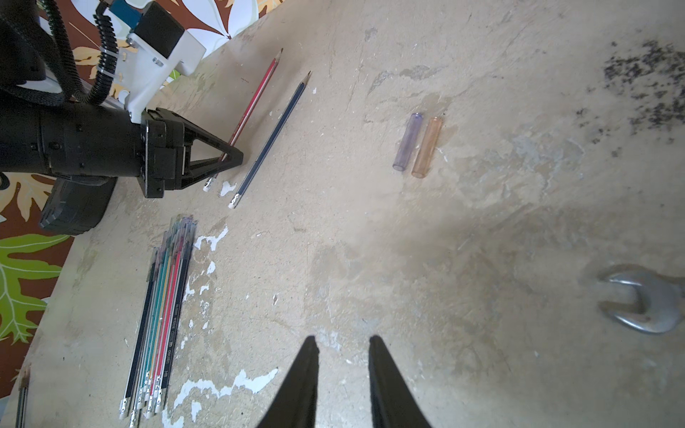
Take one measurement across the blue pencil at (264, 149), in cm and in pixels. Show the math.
Real size ≈ 18.5 cm
Edges: (231, 208), (310, 73)
Size in the image = √((310 - 231)² + (208 - 73)²) = 156 px
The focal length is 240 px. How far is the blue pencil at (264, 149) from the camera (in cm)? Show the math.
Distance = focal length × real size / size in the image = 240 × 18.5 / 156 = 28.5 cm
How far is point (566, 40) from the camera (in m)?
0.168
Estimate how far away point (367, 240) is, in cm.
19.7
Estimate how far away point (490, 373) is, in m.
0.135
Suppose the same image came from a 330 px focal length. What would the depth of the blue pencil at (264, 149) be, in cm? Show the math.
Distance = focal length × real size / size in the image = 330 × 18.5 / 156 = 39.1 cm
